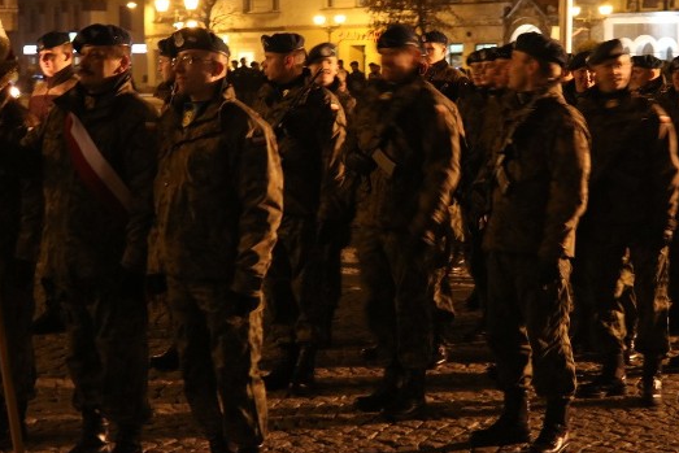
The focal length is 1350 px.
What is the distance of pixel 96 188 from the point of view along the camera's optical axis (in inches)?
271

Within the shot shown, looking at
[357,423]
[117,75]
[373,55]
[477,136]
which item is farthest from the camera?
[373,55]

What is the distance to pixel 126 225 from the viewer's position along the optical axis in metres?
6.98

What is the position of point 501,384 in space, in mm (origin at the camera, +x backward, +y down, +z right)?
(-7810, 911, 935)

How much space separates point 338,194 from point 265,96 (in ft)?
3.37

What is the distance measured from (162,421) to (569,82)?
628cm

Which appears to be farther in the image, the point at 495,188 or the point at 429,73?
the point at 429,73

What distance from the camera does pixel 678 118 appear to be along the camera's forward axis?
35.3 feet

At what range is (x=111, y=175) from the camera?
6868mm

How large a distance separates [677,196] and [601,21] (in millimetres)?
48688

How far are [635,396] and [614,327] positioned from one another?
1.60ft

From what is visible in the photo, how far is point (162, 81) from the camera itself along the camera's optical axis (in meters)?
13.3

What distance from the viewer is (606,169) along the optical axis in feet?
29.0

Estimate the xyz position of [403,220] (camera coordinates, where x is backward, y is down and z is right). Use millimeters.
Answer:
(-8249, -40, 388)

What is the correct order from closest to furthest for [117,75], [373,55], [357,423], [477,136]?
[117,75]
[357,423]
[477,136]
[373,55]

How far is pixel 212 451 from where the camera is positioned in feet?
22.4

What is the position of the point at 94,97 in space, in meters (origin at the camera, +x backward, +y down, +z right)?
(-6.98, -0.66, -1.26)

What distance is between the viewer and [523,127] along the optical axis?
24.7ft

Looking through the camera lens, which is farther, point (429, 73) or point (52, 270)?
point (429, 73)

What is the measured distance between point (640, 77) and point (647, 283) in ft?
9.68

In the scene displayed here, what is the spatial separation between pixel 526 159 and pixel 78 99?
2.47 metres

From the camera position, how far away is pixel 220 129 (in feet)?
21.3

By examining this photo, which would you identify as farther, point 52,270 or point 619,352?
point 619,352
